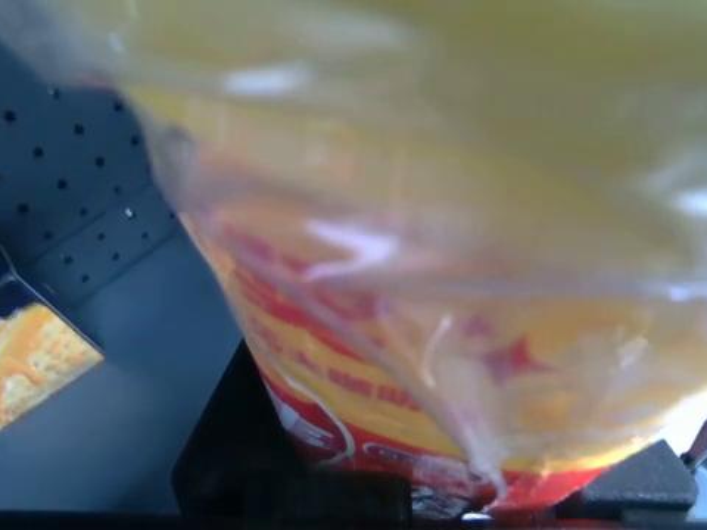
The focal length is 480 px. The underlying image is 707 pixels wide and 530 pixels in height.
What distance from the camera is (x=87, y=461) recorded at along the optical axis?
12.36 inches

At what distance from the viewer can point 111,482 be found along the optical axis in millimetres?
310

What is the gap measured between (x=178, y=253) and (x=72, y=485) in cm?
17.7

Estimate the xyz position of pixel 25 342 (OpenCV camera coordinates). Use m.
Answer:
(-0.195, 0.046, 0.291)

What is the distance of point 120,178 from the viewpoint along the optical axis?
0.333 metres

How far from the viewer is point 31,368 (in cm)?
30.7

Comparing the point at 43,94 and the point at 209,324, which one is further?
the point at 209,324

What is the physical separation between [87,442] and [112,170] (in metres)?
0.181

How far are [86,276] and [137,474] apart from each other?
0.489 ft

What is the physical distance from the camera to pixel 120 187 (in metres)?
0.337

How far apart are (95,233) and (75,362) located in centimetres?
9.1

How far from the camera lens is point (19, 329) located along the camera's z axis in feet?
0.925

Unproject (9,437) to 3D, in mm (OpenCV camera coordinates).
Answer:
(-225, 113, 317)

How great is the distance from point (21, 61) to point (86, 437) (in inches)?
9.06

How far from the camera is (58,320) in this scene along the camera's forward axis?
0.298 m

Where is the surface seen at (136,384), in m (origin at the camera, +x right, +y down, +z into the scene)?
(-0.154, 0.085, 0.344)

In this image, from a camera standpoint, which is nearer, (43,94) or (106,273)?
(43,94)

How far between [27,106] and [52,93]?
0.053 ft

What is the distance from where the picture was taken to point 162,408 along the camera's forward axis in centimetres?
33.9

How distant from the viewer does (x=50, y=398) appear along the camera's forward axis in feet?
1.092
